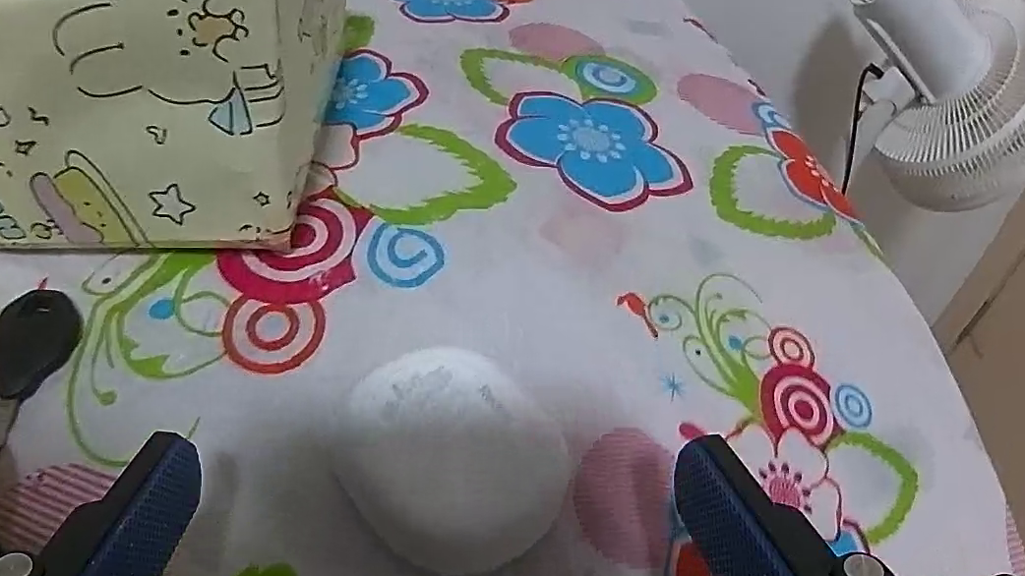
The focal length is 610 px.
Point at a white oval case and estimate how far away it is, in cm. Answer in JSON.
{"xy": [456, 472], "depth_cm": 11.9}
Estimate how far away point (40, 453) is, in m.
0.130
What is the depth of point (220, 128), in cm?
14.8
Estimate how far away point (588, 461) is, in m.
0.141
